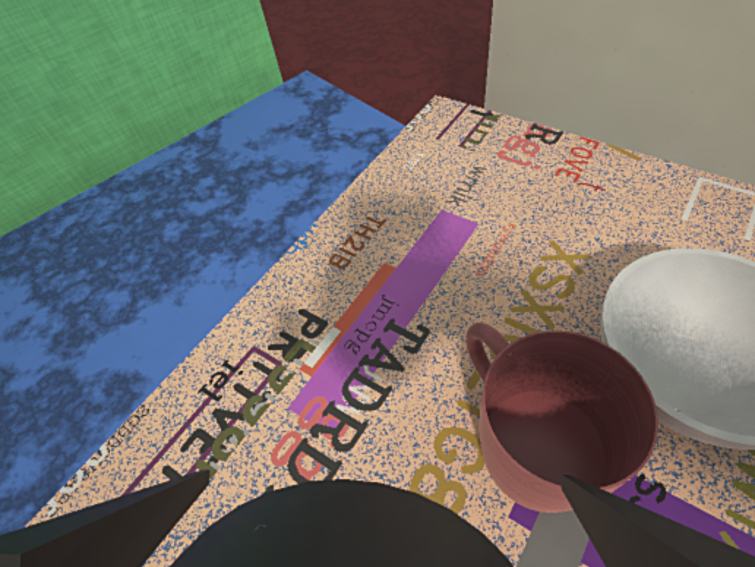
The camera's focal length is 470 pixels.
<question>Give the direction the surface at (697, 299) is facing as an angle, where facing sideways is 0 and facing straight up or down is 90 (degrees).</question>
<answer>38</answer>
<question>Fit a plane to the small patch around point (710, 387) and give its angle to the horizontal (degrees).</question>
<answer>0</answer>
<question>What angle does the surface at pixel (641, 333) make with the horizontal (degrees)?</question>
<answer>42</answer>
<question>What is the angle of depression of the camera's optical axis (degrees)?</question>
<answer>53</answer>
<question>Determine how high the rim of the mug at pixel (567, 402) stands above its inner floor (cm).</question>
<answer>6</answer>
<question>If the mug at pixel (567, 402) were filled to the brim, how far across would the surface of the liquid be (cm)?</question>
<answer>7</answer>
